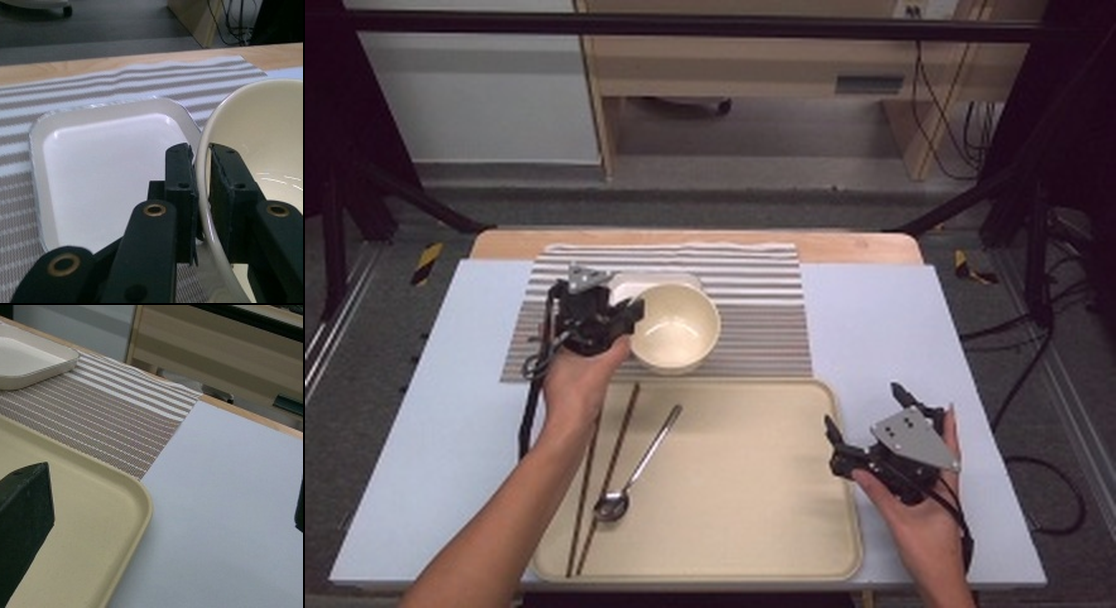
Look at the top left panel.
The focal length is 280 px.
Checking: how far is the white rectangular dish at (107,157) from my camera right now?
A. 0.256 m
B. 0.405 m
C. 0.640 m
A

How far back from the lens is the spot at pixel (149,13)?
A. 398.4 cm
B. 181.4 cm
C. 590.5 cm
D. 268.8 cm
B

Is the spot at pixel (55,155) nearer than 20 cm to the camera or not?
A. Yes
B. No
B

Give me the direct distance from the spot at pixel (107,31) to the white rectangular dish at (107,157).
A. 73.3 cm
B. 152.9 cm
B

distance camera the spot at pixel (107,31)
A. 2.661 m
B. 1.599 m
B

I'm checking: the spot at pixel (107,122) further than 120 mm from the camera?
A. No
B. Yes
B

